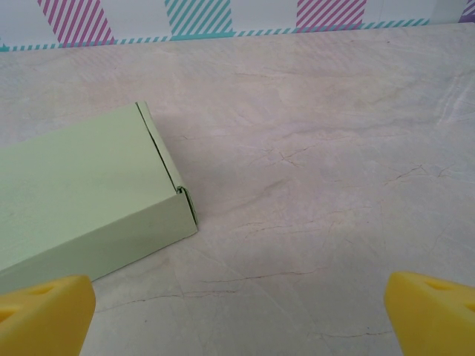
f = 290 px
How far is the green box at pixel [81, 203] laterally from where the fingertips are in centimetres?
8.7 centimeters left
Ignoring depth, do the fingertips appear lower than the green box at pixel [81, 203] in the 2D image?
yes
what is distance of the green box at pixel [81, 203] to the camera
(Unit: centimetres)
approx. 16.2 centimeters
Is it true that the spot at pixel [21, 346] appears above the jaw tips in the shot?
no
